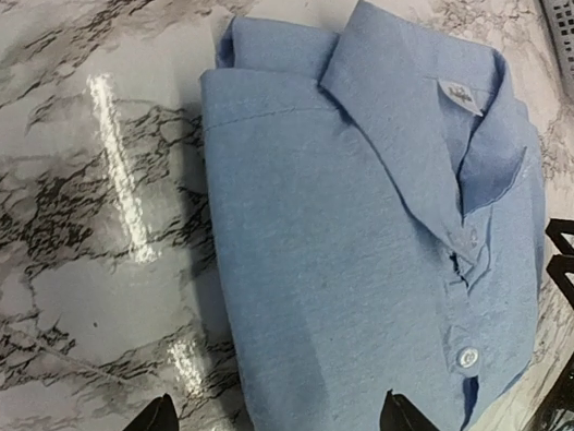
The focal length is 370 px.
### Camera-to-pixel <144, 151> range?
5.0 in

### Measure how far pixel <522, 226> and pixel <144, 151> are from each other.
9.2 in

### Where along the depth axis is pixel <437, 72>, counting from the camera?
6.6 in

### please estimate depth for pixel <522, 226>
8.5 in

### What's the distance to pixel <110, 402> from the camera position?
4.8 in

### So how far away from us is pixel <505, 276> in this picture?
8.0 in

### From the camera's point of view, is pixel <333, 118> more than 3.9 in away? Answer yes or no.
Yes

